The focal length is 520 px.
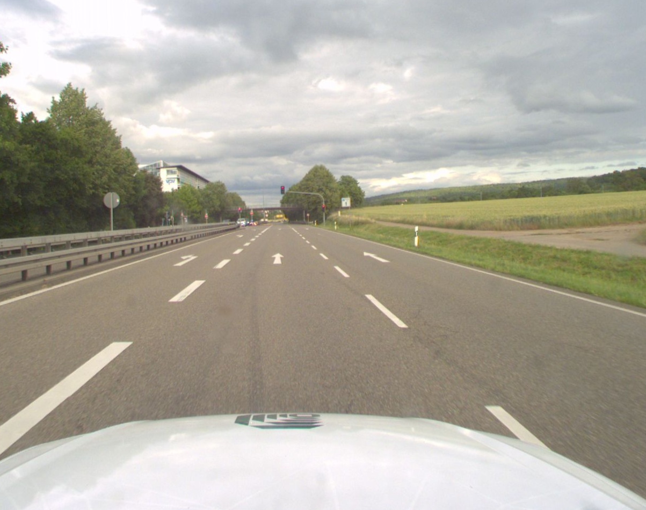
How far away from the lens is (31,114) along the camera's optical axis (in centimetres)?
3805

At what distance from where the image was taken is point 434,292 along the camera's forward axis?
10318 mm

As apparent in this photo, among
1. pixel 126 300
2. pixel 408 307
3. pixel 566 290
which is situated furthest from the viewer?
pixel 566 290

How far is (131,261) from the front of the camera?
18.3 meters

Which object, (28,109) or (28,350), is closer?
(28,350)

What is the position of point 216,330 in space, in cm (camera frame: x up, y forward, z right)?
(-100, 701, -147)

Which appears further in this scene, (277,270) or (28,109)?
(28,109)

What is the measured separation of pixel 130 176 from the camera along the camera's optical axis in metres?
46.5

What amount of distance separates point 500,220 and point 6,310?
3335cm

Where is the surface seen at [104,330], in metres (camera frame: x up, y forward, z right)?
(-1.02, 6.93, -3.01)

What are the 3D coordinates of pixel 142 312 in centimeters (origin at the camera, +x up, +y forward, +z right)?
(-92, 829, -297)

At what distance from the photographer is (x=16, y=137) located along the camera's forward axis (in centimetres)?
3007

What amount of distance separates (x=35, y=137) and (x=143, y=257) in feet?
82.0

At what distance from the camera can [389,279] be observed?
12510 millimetres

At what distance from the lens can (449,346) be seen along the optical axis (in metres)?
6.24

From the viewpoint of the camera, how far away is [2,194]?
2892 cm

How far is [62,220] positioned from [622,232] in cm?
3906

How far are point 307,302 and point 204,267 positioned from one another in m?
7.53

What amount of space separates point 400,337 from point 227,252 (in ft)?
57.7

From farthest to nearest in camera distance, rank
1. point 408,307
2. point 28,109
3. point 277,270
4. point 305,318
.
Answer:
point 28,109, point 277,270, point 408,307, point 305,318

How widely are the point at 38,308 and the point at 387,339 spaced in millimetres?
6100

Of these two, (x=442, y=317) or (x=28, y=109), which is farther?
(x=28, y=109)

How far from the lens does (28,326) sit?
7.30 metres
